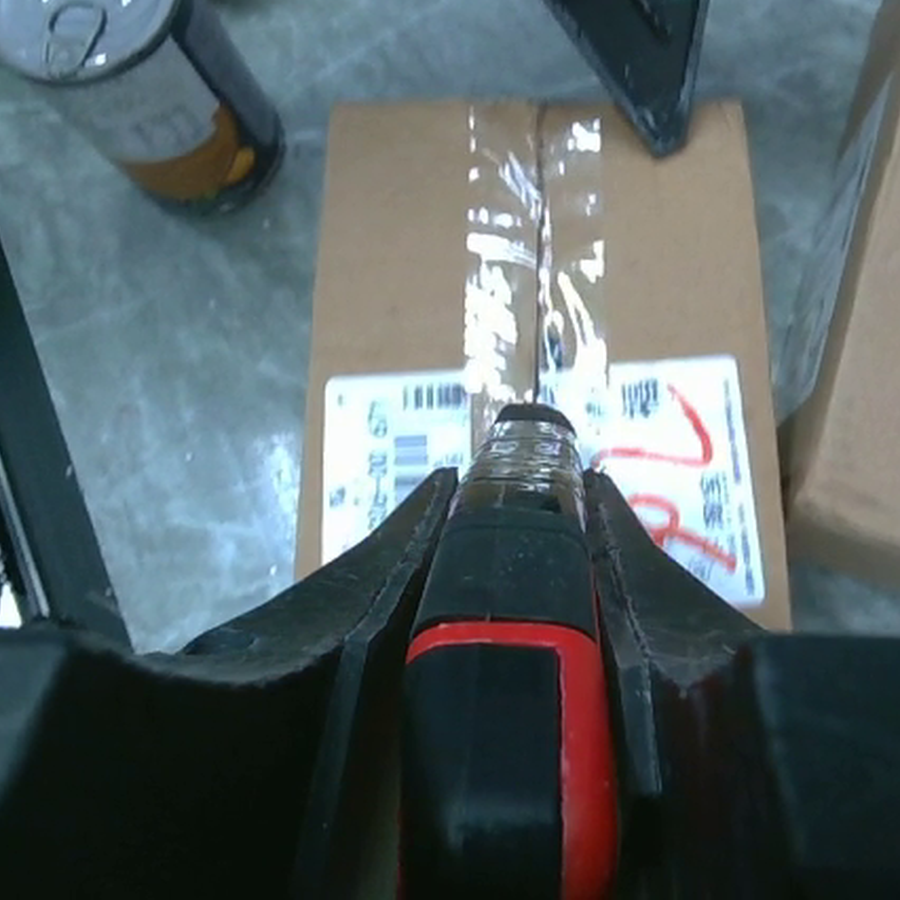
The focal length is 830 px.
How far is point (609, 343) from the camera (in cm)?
26.8
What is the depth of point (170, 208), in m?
0.390
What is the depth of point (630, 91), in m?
0.271
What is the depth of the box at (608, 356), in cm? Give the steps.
True size ≈ 14.6 cm
Edge pixels: (314, 336), (767, 367)
Size in the image = √((767 − 314)² + (367 − 336)²) = 454 px
Depth = focal length × true size ÷ size in the image = 830 × 14.6 ÷ 454 = 26.7 cm
